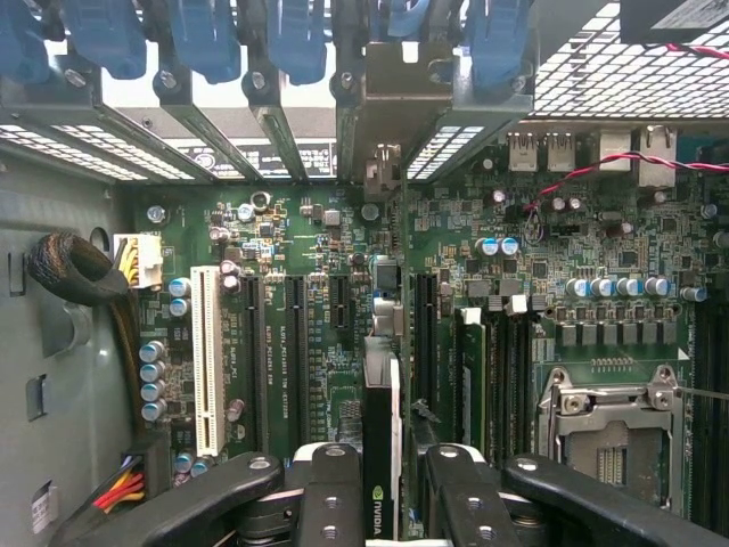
[INFO] depth at the green motherboard near [296, 227]: 21.3 cm
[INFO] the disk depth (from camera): not in the image
[INFO] the gpu range from camera: 13.2 cm
